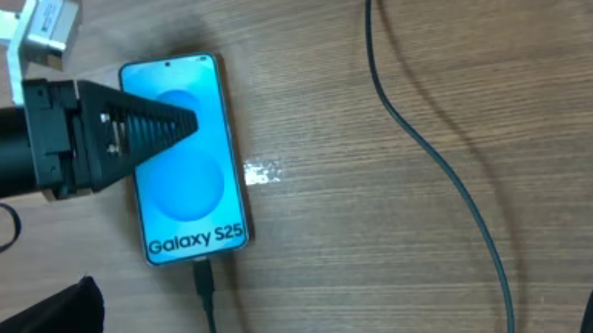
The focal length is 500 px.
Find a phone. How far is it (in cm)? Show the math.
Pixel: (188, 183)
Edges: (169, 59), (198, 256)
Apparent size = sqrt((198 - 169)^2 + (256 - 59)^2) = 199 px
Real size: about 14.2 cm
Depth = focal length * real size / apparent size = 500 * 14.2 / 199 = 35.7 cm
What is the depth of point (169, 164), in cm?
35.0
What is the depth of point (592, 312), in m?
0.092
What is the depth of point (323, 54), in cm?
35.2
